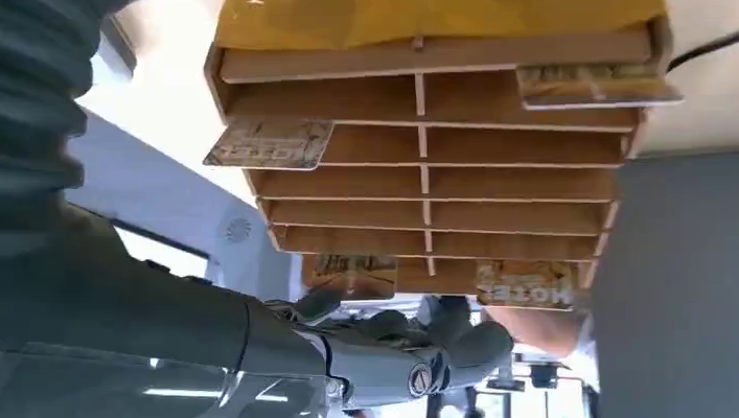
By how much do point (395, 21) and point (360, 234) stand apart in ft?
0.477

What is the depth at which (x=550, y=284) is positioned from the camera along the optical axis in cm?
27.2

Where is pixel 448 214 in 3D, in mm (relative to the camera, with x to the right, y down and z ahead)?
(49, 3, 276)

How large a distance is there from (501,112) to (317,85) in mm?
96

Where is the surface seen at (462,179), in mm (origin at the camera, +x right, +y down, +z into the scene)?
(54, -17, 258)

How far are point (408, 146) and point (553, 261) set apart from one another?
0.396 ft

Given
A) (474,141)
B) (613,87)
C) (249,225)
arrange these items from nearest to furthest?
(613,87) → (474,141) → (249,225)

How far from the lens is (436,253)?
0.293m

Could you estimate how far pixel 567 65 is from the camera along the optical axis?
187 mm

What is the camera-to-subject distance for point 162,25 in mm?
289

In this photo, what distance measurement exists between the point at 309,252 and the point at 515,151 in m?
0.153

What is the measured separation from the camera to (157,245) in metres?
3.558

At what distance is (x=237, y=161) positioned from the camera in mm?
211

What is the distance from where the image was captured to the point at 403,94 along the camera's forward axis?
0.229 meters

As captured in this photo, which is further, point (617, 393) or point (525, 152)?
point (617, 393)

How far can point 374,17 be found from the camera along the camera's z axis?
214mm

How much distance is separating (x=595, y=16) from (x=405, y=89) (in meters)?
0.092

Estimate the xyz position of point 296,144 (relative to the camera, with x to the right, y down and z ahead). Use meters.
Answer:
(-0.035, -0.031, 0.218)

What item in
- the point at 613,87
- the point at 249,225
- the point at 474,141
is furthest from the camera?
the point at 249,225

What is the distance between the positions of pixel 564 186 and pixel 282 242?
185 mm

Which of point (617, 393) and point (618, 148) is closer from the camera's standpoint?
point (618, 148)

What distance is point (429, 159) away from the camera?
0.239 m

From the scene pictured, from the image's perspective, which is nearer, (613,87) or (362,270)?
(613,87)
